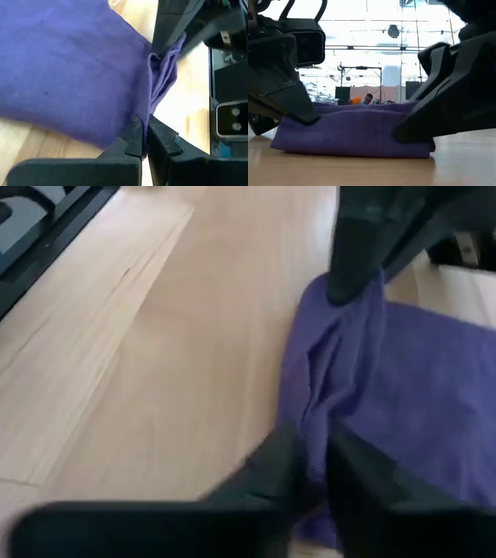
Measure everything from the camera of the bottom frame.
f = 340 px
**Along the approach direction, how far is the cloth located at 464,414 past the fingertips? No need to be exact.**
about 0.03 meters

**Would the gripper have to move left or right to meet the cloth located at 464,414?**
right

